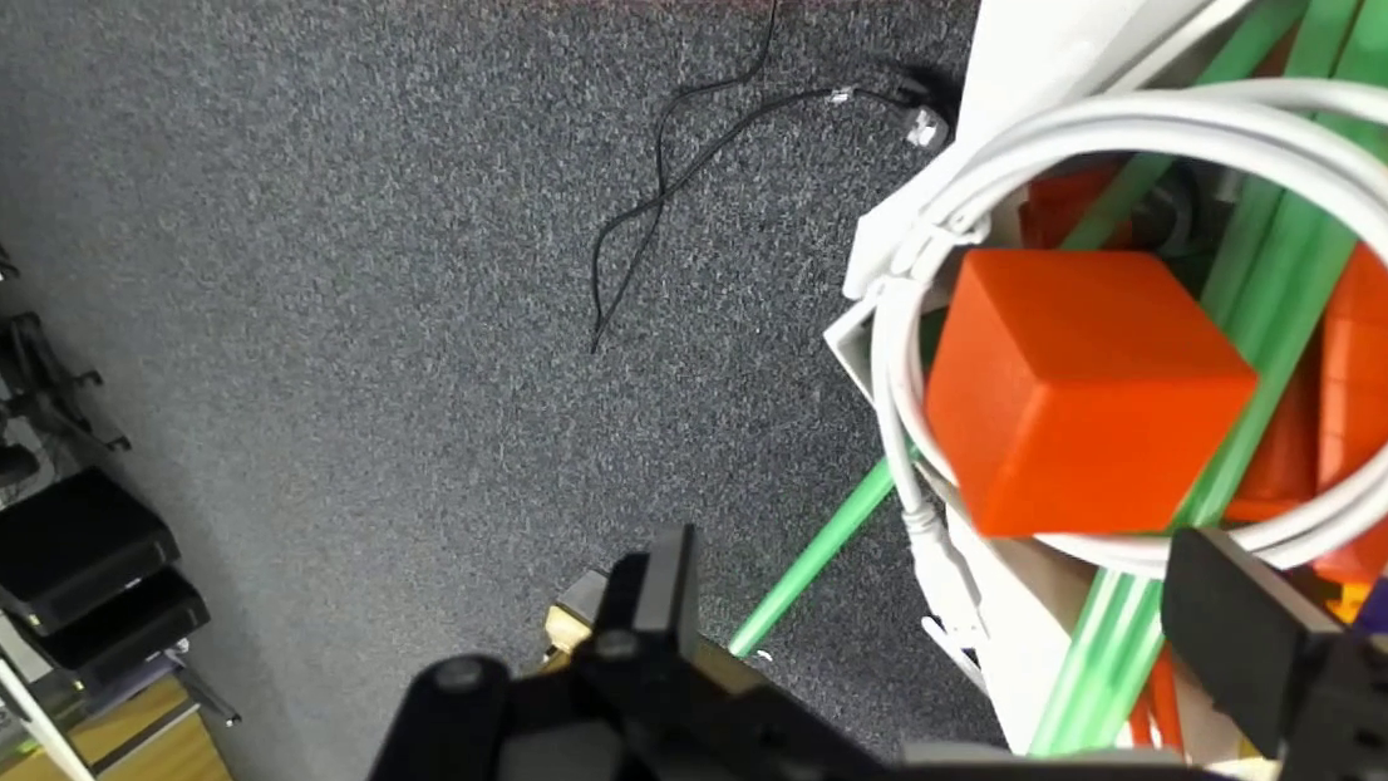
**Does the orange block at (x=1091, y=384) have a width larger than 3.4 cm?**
Yes

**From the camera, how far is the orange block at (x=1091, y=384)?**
It's about 17.3 cm away.

